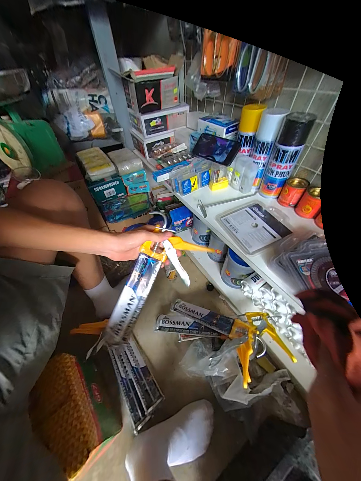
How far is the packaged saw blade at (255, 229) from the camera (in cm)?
43.0
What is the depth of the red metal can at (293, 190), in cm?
44.9
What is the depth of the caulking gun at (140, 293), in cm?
37.2
